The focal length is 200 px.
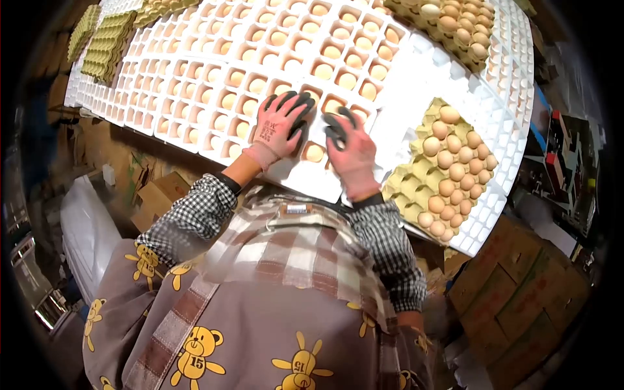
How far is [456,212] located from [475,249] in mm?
244

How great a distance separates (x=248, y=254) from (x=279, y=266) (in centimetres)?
3.4

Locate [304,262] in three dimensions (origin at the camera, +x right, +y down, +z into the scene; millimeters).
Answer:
(-3, 65, 185)

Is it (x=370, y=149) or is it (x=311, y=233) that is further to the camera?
(x=370, y=149)

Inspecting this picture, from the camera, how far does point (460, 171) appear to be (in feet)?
1.187

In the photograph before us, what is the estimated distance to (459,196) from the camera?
1.282ft

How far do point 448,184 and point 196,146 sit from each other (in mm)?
616

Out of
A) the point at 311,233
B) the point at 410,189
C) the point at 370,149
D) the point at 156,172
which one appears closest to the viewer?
the point at 311,233

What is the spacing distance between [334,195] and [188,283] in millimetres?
359

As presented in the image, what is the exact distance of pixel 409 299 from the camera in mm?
249

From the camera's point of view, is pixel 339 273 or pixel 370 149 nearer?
pixel 339 273

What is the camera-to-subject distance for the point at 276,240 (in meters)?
0.200

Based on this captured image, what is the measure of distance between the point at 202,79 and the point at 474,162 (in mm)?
700

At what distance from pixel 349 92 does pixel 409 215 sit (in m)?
0.316

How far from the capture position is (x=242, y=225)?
0.794 feet

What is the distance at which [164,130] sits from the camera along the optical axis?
0.423 metres

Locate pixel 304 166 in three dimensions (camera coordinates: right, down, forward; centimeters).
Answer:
(-0.8, -6.3, 43.6)

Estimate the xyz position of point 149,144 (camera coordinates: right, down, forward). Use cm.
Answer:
(-185.6, -59.9, 173.3)

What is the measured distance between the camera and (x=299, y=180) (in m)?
0.445

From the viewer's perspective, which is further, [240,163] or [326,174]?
[326,174]

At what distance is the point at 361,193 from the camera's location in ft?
1.081

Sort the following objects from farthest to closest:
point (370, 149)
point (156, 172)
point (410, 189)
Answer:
point (156, 172)
point (410, 189)
point (370, 149)

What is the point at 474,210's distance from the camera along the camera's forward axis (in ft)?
1.421
